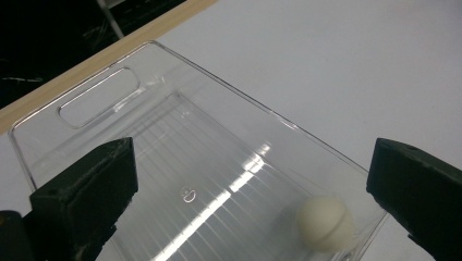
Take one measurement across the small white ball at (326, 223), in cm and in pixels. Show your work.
True size ≈ 3.5 cm
Opposite edges: (301, 233), (350, 215)
Size in pixels = √((350 - 301)² + (233 - 215)²) = 52 px
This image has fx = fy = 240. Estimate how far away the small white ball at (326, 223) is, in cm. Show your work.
Depth = focal length × true size / size in pixels = 240 × 3.5 / 52 = 16.2 cm
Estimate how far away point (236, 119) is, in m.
0.27
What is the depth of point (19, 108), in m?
0.36
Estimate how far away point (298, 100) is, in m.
0.27
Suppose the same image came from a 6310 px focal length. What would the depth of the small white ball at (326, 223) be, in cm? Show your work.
Depth = focal length × true size / size in pixels = 6310 × 3.5 / 52 = 424.7 cm
